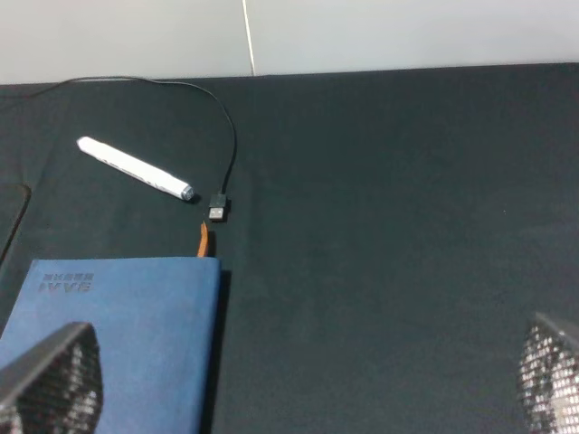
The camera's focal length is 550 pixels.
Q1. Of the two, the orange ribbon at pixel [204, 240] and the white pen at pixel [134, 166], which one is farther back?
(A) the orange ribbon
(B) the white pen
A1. B

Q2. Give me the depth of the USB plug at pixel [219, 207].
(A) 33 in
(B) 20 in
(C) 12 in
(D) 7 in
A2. B

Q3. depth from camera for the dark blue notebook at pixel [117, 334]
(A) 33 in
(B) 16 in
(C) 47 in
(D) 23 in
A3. B

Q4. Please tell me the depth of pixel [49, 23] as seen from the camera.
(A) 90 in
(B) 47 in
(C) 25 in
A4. C

